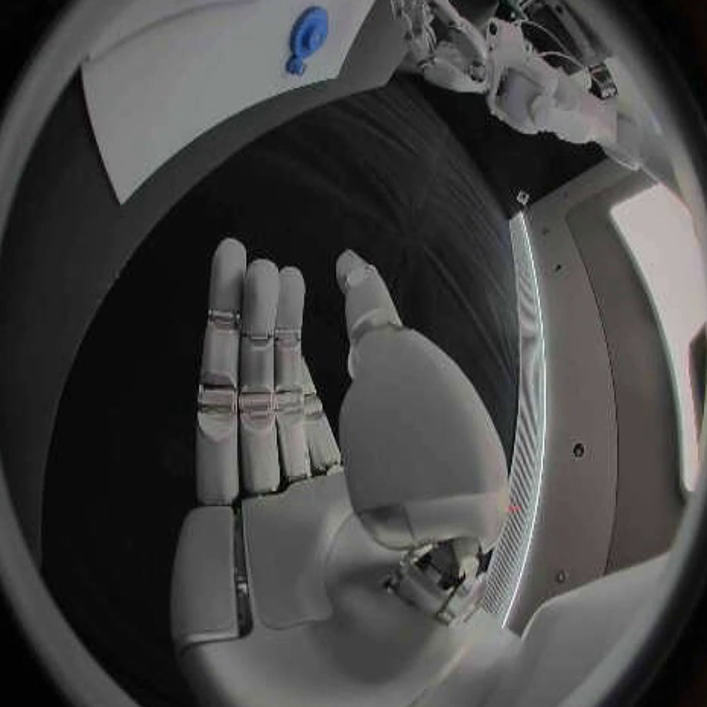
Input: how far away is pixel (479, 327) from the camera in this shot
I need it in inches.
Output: approx. 51.4 in
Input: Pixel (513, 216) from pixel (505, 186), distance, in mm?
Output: approx. 427 mm
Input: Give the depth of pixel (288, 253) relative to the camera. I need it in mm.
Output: approx. 638 mm
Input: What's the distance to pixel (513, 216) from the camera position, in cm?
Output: approx. 219.6 cm
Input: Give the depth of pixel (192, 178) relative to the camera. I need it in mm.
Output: approx. 162 mm
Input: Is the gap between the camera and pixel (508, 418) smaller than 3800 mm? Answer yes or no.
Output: yes
